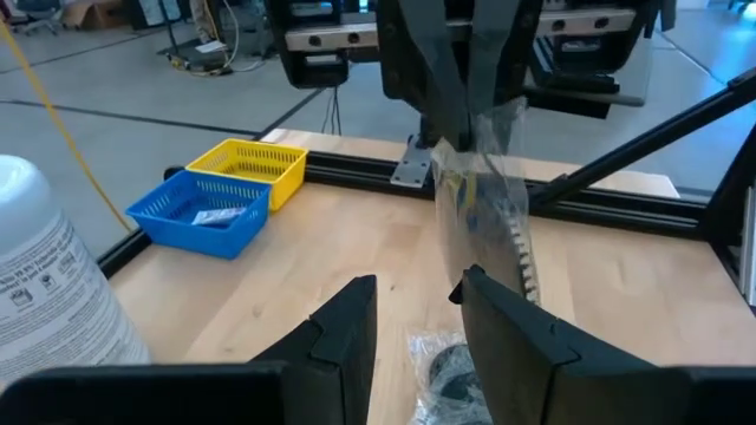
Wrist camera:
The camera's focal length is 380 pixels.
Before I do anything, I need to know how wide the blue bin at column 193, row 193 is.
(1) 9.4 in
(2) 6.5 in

2

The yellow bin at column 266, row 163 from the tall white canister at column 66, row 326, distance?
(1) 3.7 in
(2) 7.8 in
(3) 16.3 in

3

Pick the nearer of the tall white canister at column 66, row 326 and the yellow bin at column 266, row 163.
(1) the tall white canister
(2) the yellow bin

1

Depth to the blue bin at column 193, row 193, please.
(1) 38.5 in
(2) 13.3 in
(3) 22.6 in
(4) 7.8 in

3

